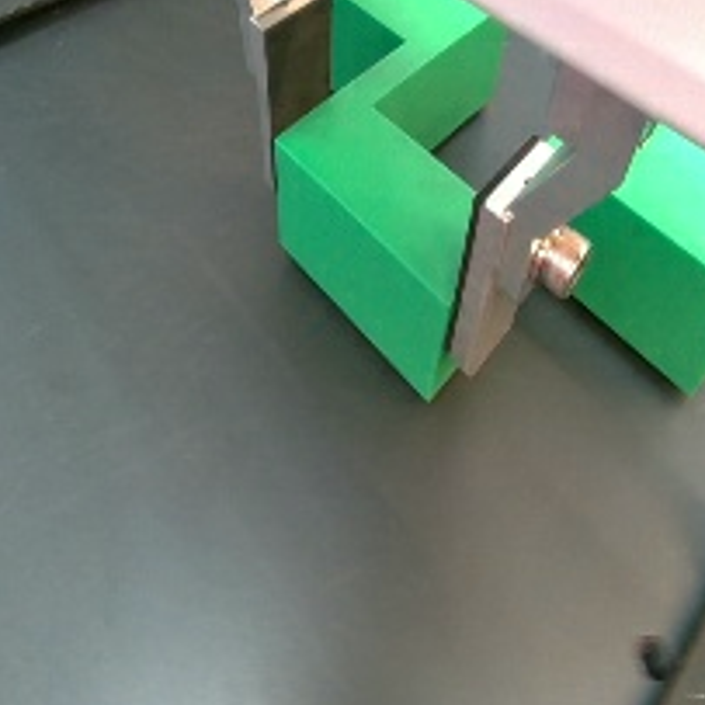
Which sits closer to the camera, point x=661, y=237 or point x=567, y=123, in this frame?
Point x=567, y=123
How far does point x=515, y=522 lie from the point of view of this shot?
13.7 centimetres
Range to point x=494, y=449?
14.6 centimetres
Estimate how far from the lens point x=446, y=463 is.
14.3 centimetres
